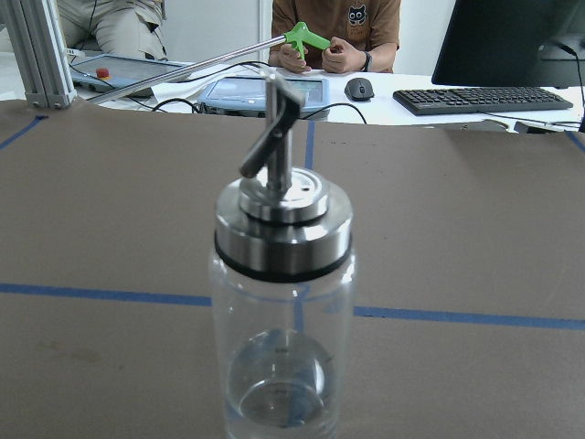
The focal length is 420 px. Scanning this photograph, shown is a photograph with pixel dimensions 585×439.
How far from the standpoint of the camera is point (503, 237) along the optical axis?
17.02 inches

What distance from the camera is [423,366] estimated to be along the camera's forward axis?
29.8 cm

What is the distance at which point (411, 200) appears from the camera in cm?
48.4

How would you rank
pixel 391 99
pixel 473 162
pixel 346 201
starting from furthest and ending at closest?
pixel 391 99, pixel 473 162, pixel 346 201

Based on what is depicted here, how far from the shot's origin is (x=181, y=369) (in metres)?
0.286

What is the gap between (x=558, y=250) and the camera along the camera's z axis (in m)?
0.419

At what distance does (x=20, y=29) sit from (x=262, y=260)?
635 mm

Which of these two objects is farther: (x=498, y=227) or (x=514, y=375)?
(x=498, y=227)

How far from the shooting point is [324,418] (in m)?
0.193

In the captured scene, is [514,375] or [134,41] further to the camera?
[134,41]

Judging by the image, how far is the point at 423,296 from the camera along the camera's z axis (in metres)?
0.356

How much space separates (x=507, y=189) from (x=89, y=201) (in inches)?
19.01

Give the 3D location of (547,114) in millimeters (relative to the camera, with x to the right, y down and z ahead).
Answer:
(625, -255, 1040)

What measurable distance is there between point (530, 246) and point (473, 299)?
0.376 feet

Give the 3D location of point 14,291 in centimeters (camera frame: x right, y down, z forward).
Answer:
(-22.4, 5.9, 33.8)

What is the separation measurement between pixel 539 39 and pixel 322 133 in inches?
16.63

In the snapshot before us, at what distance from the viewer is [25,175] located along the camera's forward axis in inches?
19.23

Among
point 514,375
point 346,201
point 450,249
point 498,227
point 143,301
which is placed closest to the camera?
point 346,201

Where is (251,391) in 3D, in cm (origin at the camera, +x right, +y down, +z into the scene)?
(-1.7, 7.2, 17.4)

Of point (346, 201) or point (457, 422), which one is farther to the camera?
point (457, 422)

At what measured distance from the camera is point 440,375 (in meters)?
0.293

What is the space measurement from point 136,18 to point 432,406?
1.576 m
